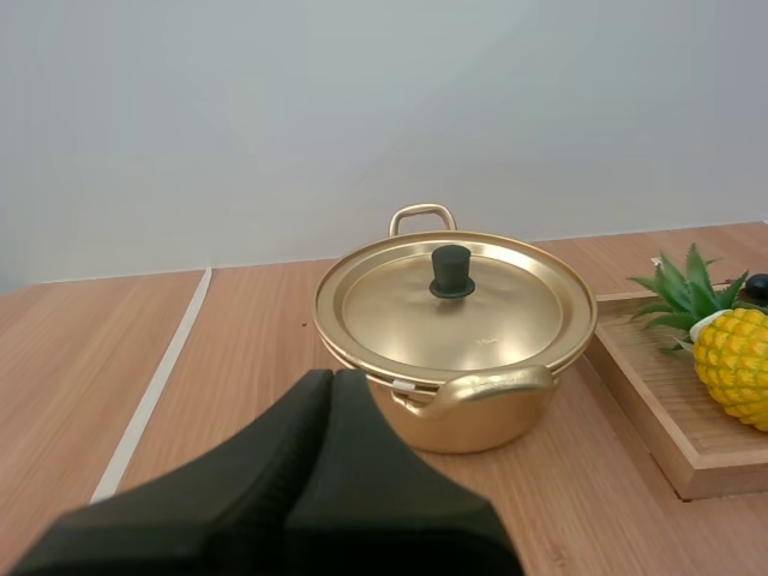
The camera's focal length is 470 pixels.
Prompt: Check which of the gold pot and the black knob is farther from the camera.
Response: The black knob

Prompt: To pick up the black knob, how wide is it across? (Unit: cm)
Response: Roughly 2.1 centimeters

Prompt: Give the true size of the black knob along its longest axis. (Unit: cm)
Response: Roughly 3.3 centimeters

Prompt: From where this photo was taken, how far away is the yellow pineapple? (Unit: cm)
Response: Roughly 25.6 centimeters

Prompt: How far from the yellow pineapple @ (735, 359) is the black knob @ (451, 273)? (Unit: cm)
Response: Roughly 16.3 centimeters

